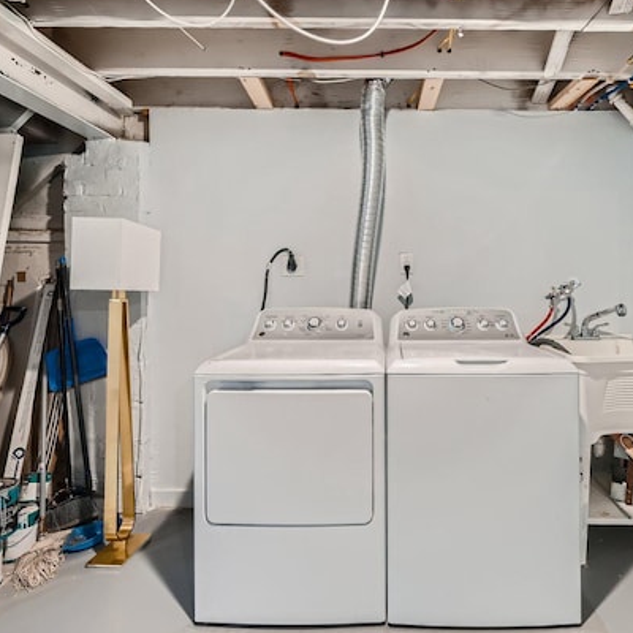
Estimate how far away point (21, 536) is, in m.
2.16
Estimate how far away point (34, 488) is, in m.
2.27
